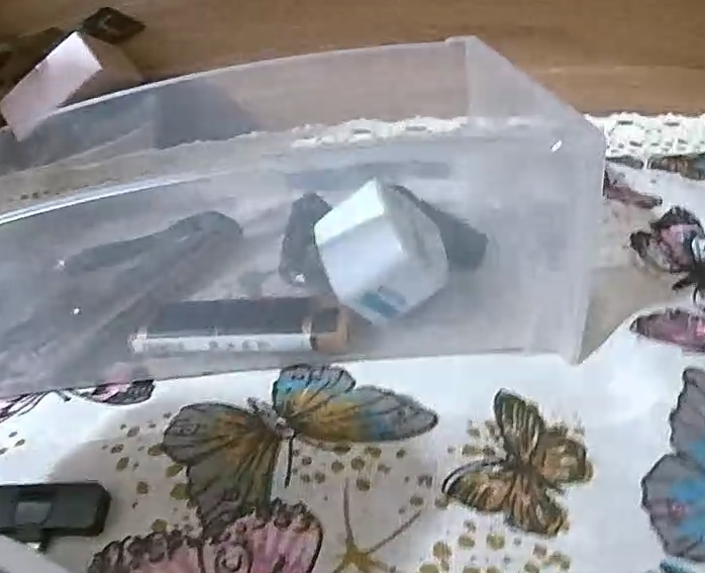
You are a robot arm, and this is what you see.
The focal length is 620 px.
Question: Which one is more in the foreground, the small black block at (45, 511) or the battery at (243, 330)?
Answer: the small black block

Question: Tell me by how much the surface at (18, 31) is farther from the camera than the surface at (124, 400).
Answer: approximately 18.6 centimeters

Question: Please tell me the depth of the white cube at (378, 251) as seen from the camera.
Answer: approximately 18.1 centimeters

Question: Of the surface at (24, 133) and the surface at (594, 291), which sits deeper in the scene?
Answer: the surface at (24, 133)

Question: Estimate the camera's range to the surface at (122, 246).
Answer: approximately 17.6 centimeters

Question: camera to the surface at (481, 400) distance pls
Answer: approximately 17.9 centimeters

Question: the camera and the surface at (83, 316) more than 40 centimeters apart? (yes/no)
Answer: no

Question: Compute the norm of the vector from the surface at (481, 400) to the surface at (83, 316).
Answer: approximately 12.8 centimeters

